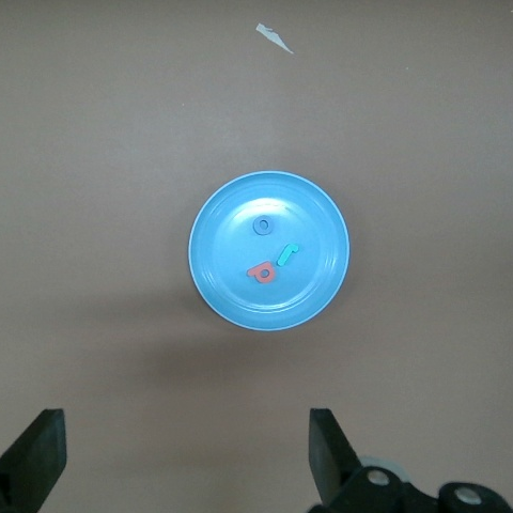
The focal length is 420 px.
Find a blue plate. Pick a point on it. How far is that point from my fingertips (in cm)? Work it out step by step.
Where the fingertips would meet: pixel (188, 417), depth: about 16.4 cm
Blue plate: pixel (269, 241), depth: about 52.5 cm
Ahead = object depth - fingertip depth = 52.5 - 16.4 = 36.1 cm
Right of the fingertips: about 8.0 cm
Down from the fingertips: about -8.8 cm
Total distance = sqrt(ahead^2 + right^2 + down^2) = sqrt(36.1^2 + 8.0^2 + (-8.8)^2) = 38.0 cm
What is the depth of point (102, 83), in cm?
50.1
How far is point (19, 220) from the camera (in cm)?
51.9
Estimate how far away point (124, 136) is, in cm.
51.0
